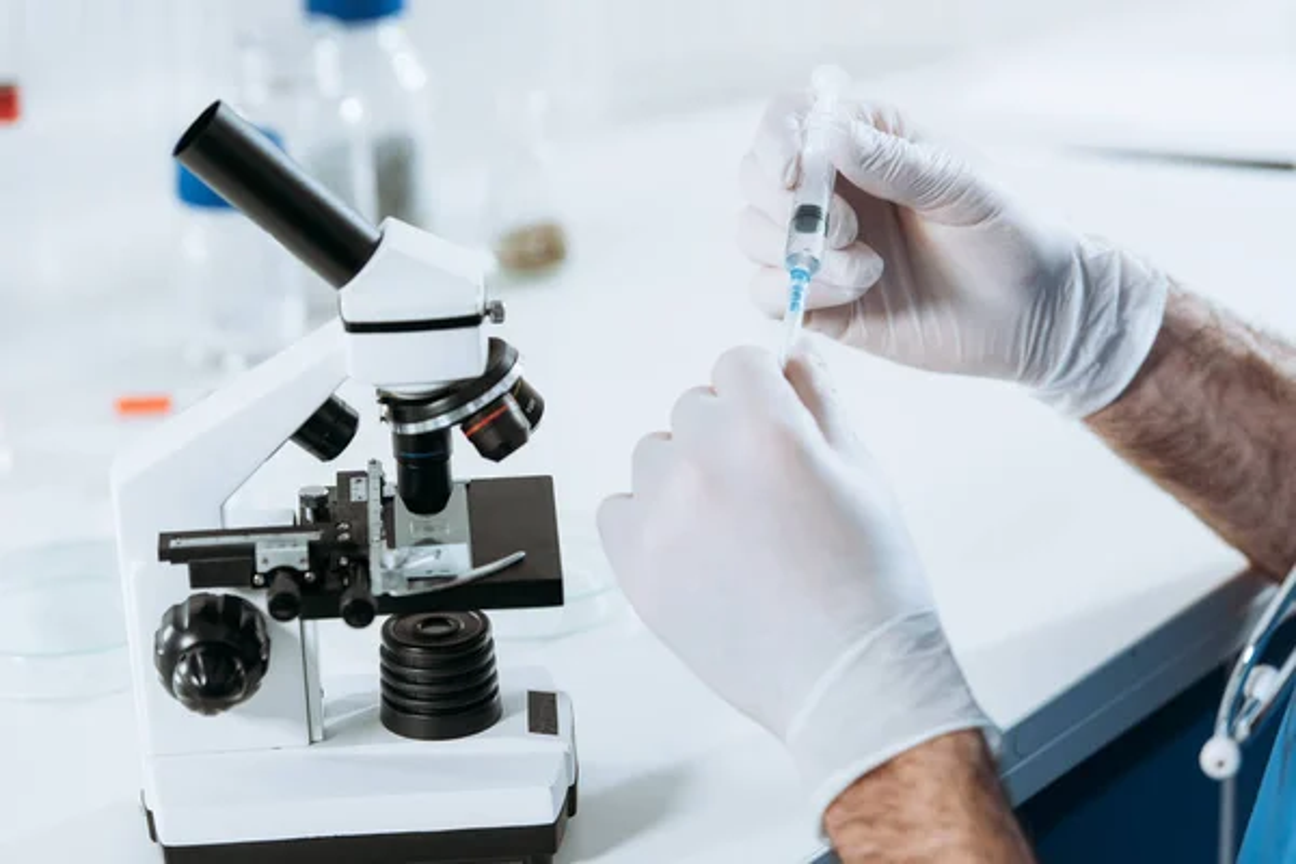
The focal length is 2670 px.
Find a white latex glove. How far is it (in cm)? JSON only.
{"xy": [785, 573], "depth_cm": 92.7}
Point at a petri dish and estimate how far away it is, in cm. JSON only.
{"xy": [577, 588], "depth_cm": 111.1}
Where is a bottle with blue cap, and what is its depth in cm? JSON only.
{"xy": [232, 284], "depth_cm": 140.4}
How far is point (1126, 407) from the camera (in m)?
1.180
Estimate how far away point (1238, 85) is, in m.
1.874
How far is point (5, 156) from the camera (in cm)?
140.2
